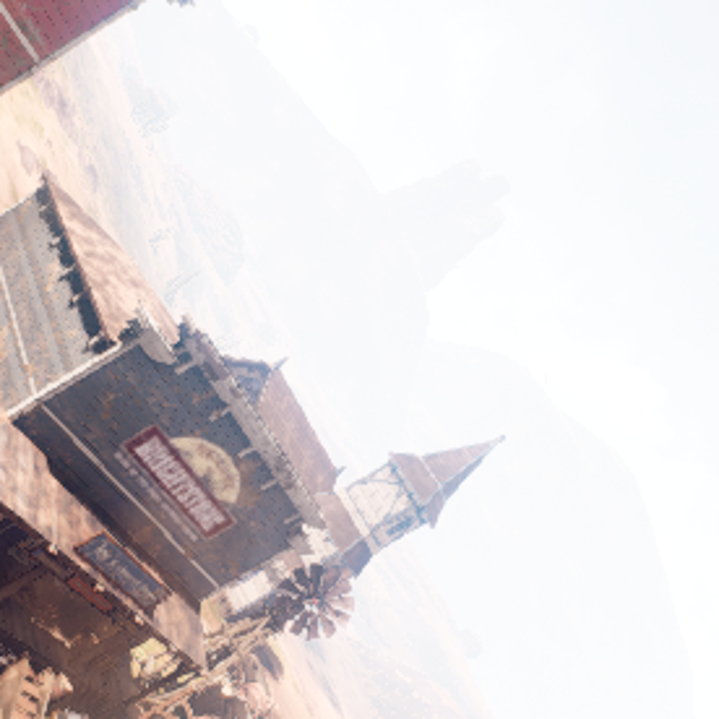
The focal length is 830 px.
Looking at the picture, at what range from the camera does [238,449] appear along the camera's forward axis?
21.4 m

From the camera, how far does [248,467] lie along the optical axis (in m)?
22.0

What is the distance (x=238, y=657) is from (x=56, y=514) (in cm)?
1329

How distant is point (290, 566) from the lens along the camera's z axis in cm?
4702

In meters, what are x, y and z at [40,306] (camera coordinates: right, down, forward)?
(-7.90, -1.25, 19.67)

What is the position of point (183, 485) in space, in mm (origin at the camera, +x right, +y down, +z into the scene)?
(-4740, 3404, 21313)

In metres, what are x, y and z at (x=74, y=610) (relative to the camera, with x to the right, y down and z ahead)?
(-8.27, 7.29, 22.42)

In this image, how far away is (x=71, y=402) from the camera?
18.0 m

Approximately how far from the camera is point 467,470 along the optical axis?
167 feet

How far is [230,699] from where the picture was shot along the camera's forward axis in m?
31.5

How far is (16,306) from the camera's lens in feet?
65.6

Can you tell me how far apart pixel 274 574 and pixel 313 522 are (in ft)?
81.1

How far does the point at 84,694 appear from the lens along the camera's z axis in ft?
71.8

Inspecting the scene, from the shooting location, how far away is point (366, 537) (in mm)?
48472

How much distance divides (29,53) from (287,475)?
12094mm

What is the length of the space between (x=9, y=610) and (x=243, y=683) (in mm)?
22205

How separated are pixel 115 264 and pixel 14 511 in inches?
316

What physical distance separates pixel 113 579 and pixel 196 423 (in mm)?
4348
